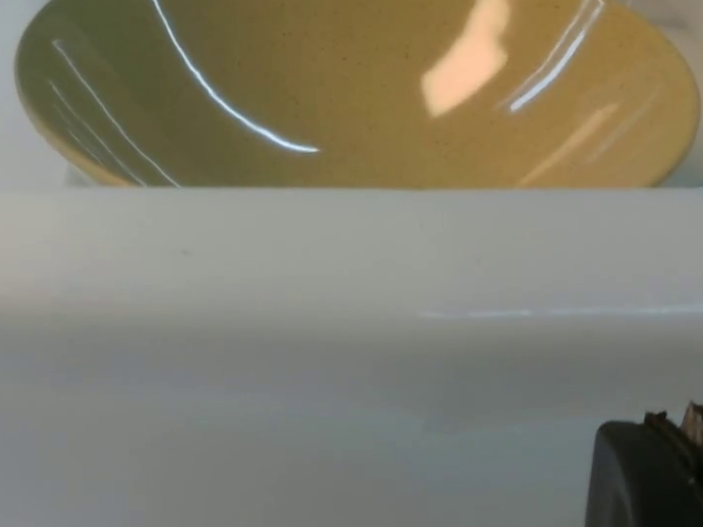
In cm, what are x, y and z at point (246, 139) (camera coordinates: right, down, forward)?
(-4.5, -5.3, 37.8)

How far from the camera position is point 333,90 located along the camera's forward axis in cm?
39.5

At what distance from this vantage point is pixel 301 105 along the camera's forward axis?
39.2cm

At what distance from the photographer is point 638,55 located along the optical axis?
12.74 inches

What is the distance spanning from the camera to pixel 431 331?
11.0 centimetres

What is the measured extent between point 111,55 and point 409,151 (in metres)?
0.130

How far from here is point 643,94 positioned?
1.022 ft

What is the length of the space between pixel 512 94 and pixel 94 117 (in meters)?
0.167

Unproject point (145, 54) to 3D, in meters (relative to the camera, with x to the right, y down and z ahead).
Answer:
(-0.081, -0.082, 0.347)

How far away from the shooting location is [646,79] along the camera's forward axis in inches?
12.40

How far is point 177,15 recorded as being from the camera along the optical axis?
0.363 m

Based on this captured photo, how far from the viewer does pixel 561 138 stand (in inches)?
13.30

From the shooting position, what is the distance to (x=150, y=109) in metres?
0.342

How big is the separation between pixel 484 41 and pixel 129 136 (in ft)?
0.513

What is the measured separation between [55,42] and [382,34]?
14.9cm

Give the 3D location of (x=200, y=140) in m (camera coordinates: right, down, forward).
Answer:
(-0.062, -0.050, 0.360)

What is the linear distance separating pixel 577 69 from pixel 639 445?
264 millimetres

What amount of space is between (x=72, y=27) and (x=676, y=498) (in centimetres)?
28.2
